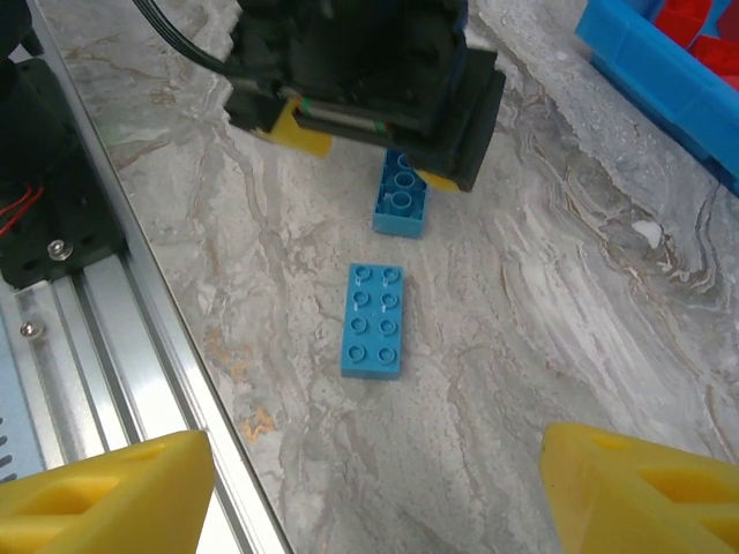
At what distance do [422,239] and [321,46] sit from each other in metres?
0.16

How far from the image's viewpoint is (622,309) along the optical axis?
0.28m

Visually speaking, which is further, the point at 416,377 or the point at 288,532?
the point at 416,377

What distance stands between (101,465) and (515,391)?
22.2 cm

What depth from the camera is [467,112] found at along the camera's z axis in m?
0.18

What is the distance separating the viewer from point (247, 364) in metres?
0.26

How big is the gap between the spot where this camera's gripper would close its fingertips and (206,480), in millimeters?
35

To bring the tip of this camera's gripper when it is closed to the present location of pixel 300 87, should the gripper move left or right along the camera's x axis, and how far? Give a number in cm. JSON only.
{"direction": "left", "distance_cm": 2.9}

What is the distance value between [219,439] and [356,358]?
3.32 inches

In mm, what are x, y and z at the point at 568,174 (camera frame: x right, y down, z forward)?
(143, -74, 325)

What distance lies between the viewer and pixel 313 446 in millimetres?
238

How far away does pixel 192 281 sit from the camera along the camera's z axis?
0.917 ft

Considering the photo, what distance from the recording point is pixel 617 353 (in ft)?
0.87

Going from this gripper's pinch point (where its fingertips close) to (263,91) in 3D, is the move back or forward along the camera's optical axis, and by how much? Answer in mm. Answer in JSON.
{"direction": "forward", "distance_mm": 94}

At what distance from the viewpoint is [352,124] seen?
0.603 feet

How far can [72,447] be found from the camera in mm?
235

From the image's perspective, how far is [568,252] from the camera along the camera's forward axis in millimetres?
296

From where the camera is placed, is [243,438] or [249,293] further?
[249,293]

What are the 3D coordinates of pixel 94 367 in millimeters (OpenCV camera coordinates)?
(-157, 51, 254)

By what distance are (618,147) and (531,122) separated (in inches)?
2.63

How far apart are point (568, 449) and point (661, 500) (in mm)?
21

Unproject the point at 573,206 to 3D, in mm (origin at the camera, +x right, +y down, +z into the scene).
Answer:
(141, -50, 312)

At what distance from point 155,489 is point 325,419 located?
178mm

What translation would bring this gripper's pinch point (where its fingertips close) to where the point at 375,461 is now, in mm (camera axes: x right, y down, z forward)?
(1, 61, 142)

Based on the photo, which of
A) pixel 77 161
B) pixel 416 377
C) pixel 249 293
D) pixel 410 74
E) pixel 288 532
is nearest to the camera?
pixel 410 74

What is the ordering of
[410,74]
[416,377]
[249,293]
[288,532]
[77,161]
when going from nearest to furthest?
[410,74], [288,532], [416,377], [249,293], [77,161]

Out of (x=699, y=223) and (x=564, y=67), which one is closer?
(x=699, y=223)
